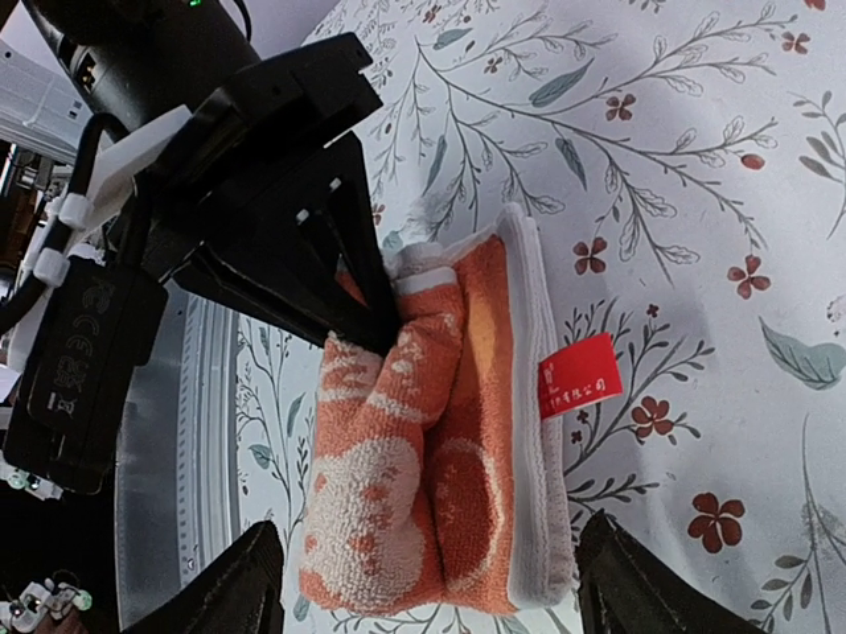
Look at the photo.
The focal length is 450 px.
Which side edge of the image is the red tag @ <579, 375> not close to, left or right? -> left
From the point of view of a person staring straight into this camera, is the red tag @ <579, 375> toward their right or left? -> left
